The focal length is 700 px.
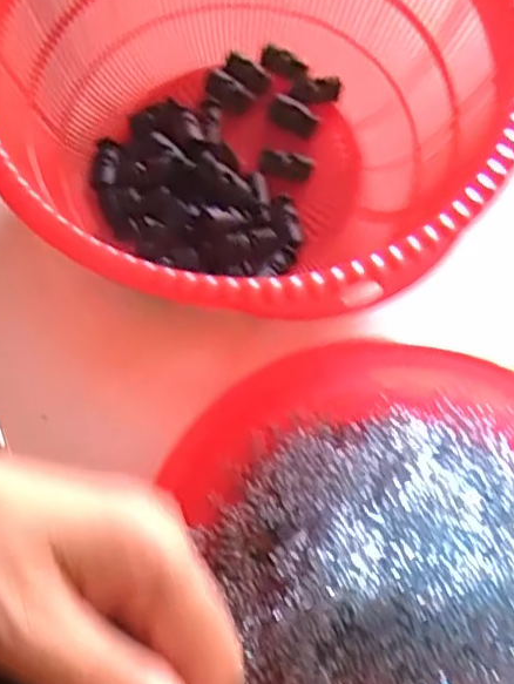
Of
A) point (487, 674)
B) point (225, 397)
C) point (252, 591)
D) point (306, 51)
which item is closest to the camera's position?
point (487, 674)

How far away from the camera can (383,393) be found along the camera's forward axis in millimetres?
337

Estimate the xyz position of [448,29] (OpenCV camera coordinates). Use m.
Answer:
(0.088, -0.141, 0.370)

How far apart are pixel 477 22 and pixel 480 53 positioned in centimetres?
1.4

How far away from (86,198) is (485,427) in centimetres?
23.1

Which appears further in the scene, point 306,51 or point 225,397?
point 306,51

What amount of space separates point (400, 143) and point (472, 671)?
261mm

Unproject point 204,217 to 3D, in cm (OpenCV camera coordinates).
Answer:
(-2.6, -5.6, 35.1)

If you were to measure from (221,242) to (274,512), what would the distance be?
13.5cm

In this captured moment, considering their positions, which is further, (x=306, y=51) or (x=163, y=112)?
(x=306, y=51)

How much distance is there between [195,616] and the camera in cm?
17.5

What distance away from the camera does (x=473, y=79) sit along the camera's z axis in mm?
352

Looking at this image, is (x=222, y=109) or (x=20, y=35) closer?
(x=20, y=35)

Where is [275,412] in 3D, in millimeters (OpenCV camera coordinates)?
(8, 35, 329)

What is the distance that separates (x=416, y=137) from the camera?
384 mm

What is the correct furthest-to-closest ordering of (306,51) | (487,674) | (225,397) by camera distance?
1. (306,51)
2. (225,397)
3. (487,674)

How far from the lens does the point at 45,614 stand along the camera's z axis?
160mm

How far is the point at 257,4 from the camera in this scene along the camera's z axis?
16.38 inches

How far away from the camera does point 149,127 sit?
0.383m

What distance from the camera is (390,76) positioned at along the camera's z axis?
403 millimetres

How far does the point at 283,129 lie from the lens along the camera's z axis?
40.3cm

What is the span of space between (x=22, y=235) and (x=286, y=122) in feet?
0.499

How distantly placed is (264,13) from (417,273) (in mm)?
212
